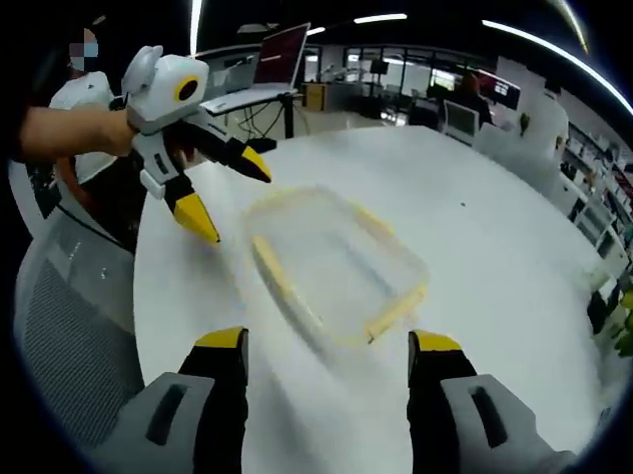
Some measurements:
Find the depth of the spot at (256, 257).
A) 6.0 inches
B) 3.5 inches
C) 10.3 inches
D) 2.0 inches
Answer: C
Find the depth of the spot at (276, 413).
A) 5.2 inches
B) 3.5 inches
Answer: A
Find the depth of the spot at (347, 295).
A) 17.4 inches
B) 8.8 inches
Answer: B
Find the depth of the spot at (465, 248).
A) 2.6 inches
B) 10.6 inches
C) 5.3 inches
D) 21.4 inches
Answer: B
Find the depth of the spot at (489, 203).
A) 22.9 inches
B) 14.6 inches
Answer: B
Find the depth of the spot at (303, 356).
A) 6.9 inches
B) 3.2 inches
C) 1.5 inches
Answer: A
